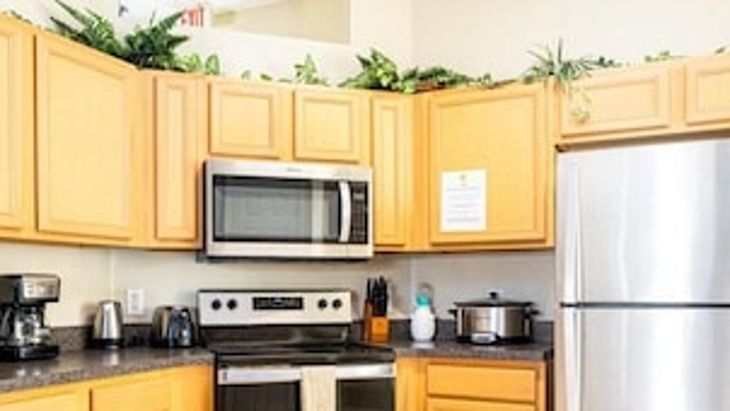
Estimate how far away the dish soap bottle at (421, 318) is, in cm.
347.7
